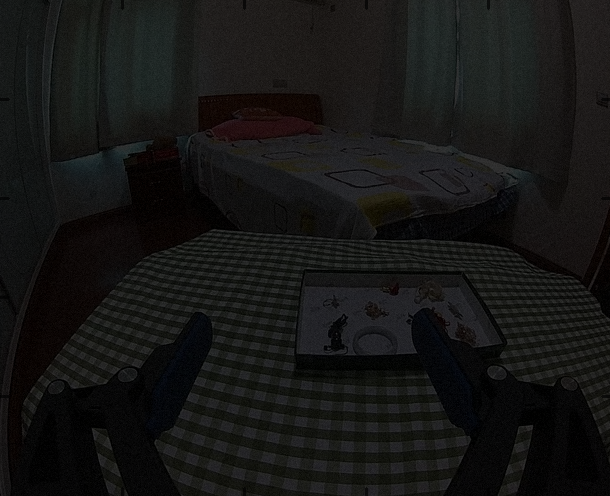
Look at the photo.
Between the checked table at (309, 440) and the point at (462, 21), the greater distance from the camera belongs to the point at (462, 21).
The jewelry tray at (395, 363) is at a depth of three hundred sixty-one millimetres.
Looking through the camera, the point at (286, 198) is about one thousand fifty-seven millimetres away.
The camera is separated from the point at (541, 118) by one thousand one hundred thirty-three millimetres.
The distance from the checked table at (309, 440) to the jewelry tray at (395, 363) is one hundred sixty millimetres.
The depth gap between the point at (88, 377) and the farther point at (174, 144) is one thousand six hundred ninety-four millimetres.
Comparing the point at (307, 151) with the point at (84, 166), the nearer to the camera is the point at (307, 151).
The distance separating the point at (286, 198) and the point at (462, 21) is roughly one thousand eight hundred twenty-nine millimetres.
